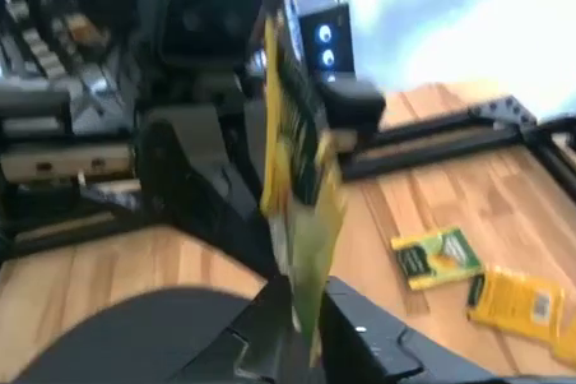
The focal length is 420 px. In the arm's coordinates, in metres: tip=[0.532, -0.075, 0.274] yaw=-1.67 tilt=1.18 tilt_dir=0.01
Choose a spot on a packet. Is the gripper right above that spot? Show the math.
Packet: pixel (436, 259)
Spot straight below the gripper: below the image
Offset right in the image: about 0.093 m
Offset up in the image: about 0.218 m
Image right, in the arm's axes = (cos(yaw), sin(yaw)) = (cos(-1.67), sin(-1.67)) = (-0.099, -0.995)
Image up, in the arm's axes = (-sin(yaw), cos(yaw)) = (0.995, -0.099)
Move = offset right * image right + offset up * image up = 0.093 * (-0.099, -0.995) + 0.218 * (0.995, -0.099) = (0.208, -0.114) m
New position = tip + move = (0.532, -0.075) + (0.208, -0.114) = (0.740, -0.189) m
Distance to move = sqrt(0.208^2 + (-0.114)^2) = 0.237 m
Lined up (within 0.02 m)? 0.237 >= 0.02, so no
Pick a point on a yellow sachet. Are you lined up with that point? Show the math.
Yellow sachet: pixel (516, 300)
Spot straight below the gripper: below the image
Offset right in the image: about 0.148 m
Offset up in the image: about 0.158 m
Image right, in the arm's axes = (cos(yaw), sin(yaw)) = (cos(-1.67), sin(-1.67)) = (-0.099, -0.995)
Image up, in the arm's axes = (-sin(yaw), cos(yaw)) = (0.995, -0.099)
Move = offset right * image right + offset up * image up = 0.148 * (-0.099, -0.995) + 0.158 * (0.995, -0.099) = (0.143, -0.163) m
New position = tip + move = (0.532, -0.075) + (0.143, -0.163) = (0.675, -0.238) m
Distance to move = sqrt(0.143^2 + (-0.163)^2) = 0.217 m
Lined up (within 0.02 m)? 0.217 >= 0.02, so no
